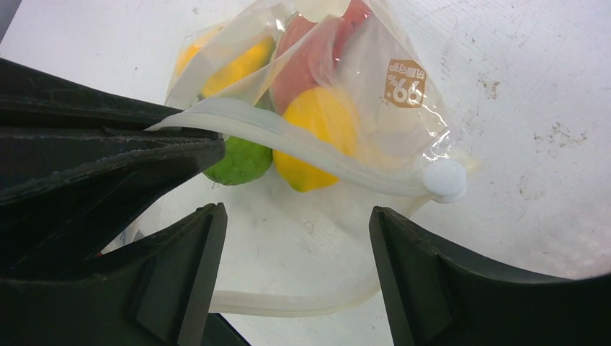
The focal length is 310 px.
Along the viewing direction, how far away is the point at 199,200? In cm, please.
35.0 cm
In this image, is the point at 411,32 over 12 cm away from the camera? Answer yes or no.
Yes
Need to know the nearer one: the point at 29,194 or the point at 482,52.
The point at 29,194
Find the depth of the point at 493,142. In cm, please.
27.2 cm
Can you tell how far the point at 481,218 is from the camera? In cm, please.
27.7 cm
